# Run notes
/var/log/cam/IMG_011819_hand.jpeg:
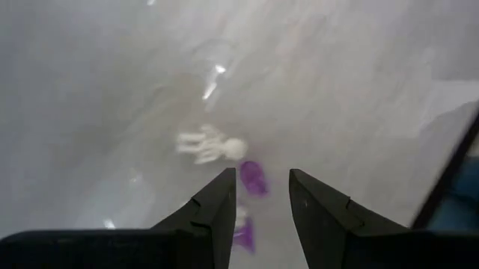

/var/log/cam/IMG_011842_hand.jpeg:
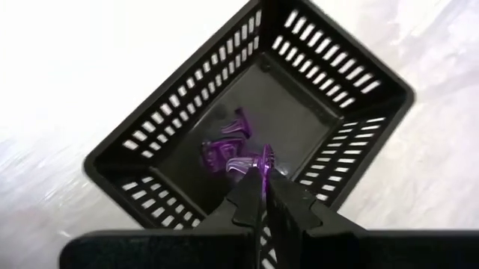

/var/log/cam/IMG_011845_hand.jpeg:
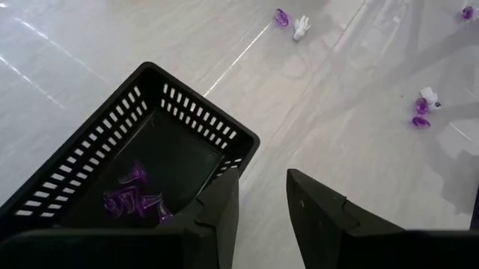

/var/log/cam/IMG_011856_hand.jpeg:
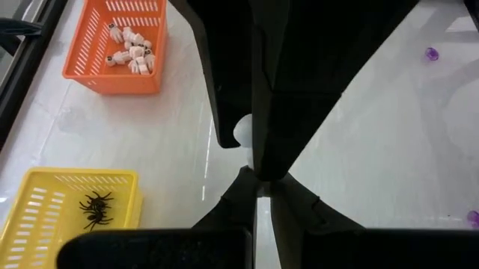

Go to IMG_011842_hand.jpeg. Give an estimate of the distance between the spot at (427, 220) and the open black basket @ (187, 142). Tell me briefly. About 20cm, straight-line.
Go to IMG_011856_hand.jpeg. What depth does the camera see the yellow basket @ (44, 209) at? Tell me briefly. Roughly 26cm.
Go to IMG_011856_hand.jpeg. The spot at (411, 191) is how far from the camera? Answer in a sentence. It's about 30cm away.
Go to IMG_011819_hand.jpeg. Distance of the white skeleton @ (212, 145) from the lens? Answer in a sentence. The depth is 13cm.
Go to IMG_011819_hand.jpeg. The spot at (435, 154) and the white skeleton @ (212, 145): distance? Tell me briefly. Estimated: 17cm.
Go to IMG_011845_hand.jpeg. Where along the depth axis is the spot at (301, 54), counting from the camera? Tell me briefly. 30cm from the camera.
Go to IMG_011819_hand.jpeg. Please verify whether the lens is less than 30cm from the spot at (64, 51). Yes.
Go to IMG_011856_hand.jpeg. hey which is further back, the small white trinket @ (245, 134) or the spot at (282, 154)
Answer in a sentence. It would be the small white trinket @ (245, 134).
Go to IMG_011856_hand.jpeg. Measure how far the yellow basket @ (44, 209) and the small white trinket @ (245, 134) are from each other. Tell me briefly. Roughly 27cm.
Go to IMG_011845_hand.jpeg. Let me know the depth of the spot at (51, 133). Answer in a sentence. It's about 21cm away.
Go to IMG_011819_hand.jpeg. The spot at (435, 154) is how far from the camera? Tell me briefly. Looks like 18cm.
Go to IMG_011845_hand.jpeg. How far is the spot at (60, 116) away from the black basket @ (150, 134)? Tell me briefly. Close to 8cm.
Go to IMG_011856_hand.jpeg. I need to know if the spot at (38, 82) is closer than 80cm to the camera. Yes.
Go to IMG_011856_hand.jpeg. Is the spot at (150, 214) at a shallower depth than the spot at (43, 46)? Yes.
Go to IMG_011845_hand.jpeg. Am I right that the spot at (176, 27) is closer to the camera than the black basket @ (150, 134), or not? No.
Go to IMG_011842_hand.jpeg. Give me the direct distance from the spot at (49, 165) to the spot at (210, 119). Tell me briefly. Looks like 11cm.
